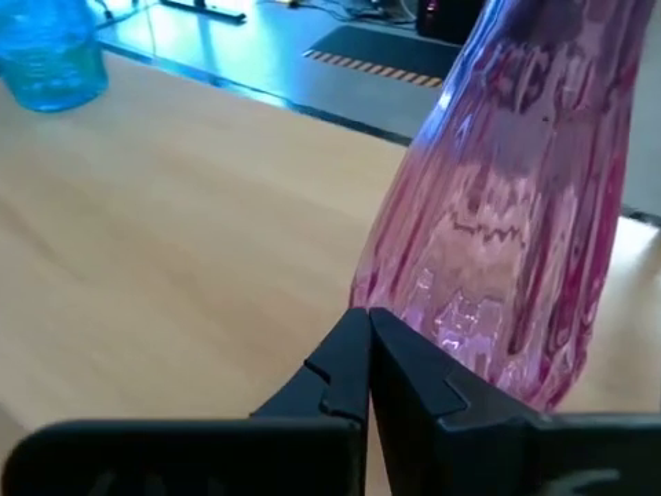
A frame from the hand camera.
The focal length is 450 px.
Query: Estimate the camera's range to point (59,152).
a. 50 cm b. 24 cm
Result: b
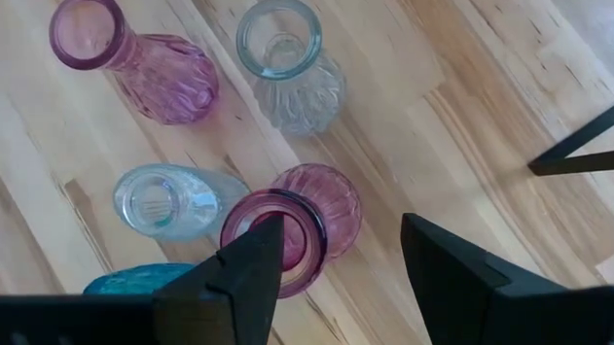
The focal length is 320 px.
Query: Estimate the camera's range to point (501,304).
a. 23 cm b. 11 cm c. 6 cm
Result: c
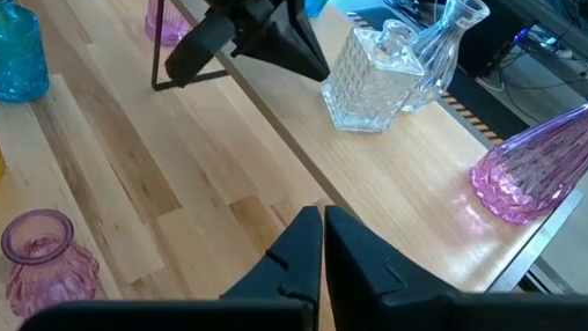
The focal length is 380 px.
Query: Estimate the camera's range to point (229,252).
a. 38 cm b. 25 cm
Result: a
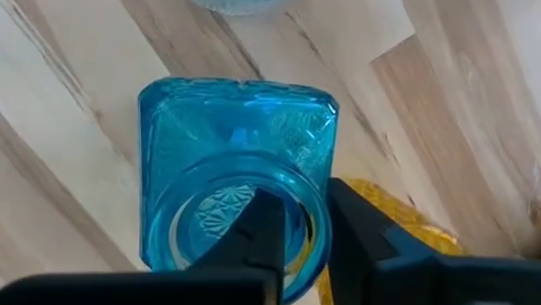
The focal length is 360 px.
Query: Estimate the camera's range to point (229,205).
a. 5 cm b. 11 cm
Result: b
